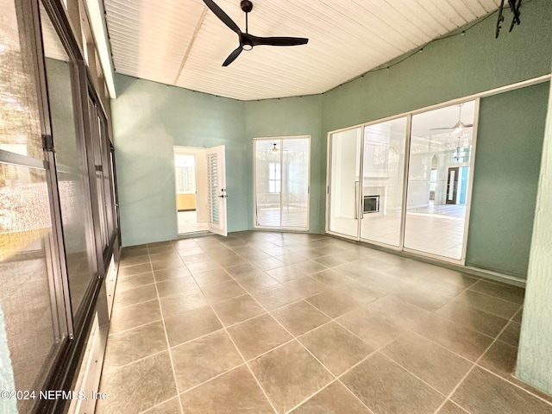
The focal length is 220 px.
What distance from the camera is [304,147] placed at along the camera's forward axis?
21.7 ft

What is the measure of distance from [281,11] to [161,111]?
10.9 ft

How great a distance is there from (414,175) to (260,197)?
4800 mm

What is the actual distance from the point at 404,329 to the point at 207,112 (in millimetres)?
5641

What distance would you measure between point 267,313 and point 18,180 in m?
2.09

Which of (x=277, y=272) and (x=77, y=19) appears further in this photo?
(x=277, y=272)

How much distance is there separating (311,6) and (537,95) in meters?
2.92

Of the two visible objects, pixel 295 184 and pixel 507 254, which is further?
pixel 295 184

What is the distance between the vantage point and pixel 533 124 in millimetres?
2654

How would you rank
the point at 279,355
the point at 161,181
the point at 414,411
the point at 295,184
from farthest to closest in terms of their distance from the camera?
the point at 295,184 → the point at 161,181 → the point at 279,355 → the point at 414,411

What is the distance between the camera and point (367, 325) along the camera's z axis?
2.10m

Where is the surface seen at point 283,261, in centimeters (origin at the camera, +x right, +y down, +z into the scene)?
(13, 94, 375)

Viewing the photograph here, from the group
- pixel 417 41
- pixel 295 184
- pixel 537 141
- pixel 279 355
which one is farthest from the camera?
pixel 295 184

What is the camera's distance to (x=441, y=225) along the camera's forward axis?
6148 millimetres

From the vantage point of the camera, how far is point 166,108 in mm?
4902

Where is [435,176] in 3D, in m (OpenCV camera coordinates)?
(6.95, -1.33, 9.52)

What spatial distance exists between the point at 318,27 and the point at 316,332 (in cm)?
386

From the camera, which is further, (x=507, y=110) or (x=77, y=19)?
(x=507, y=110)

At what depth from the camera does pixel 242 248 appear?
4508mm

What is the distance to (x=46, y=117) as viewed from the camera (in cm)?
102

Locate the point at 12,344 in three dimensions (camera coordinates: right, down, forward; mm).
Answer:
(-885, 462, 736)

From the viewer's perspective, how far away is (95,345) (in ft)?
5.27

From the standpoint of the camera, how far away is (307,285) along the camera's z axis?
9.45ft
